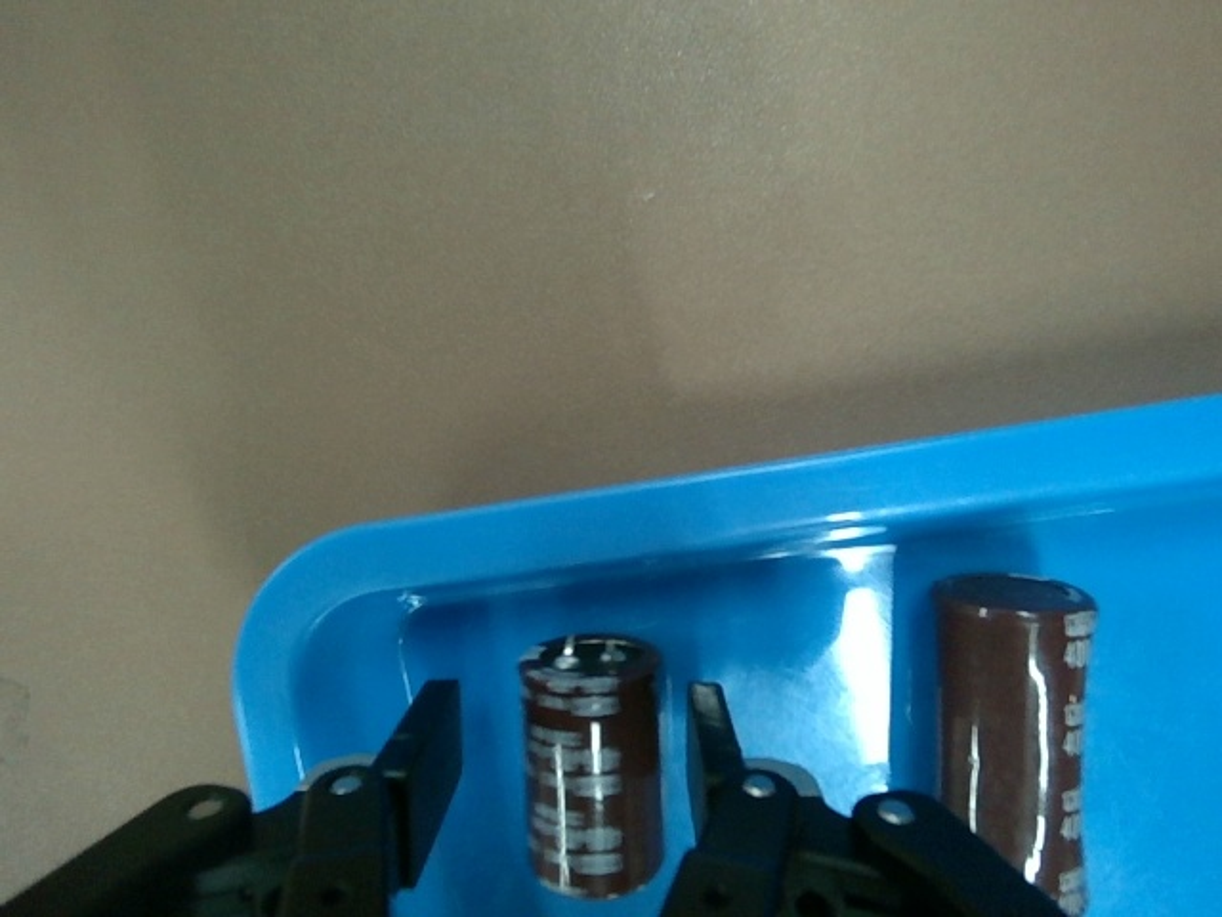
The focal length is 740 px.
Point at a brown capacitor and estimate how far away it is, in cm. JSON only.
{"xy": [592, 763], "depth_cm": 13.9}
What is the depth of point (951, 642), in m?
0.141
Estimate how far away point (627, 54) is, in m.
0.158
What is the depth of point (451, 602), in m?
0.173
